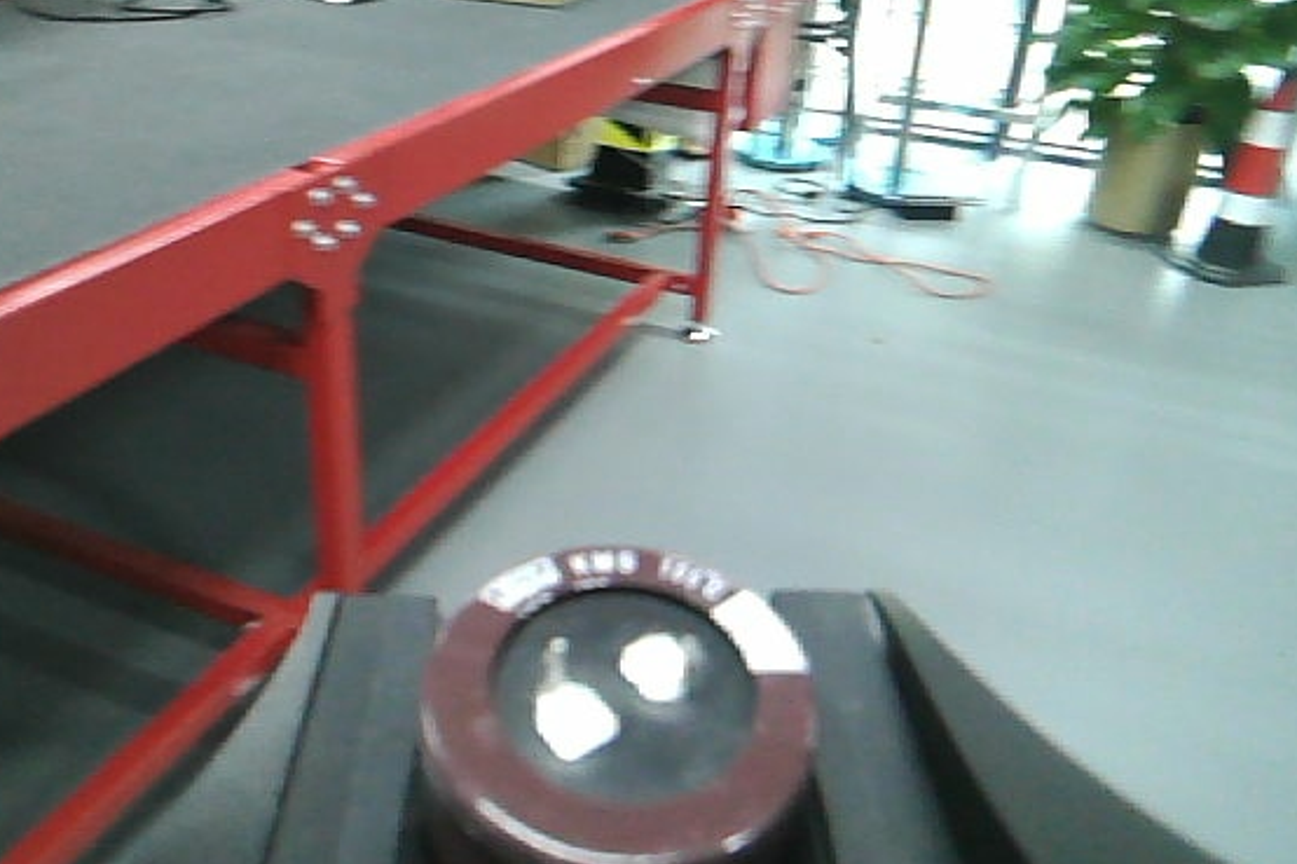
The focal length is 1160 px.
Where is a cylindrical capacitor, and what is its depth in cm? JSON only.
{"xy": [619, 703], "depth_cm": 9.5}
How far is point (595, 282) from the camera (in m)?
2.821
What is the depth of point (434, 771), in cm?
9.1
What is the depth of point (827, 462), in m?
2.129
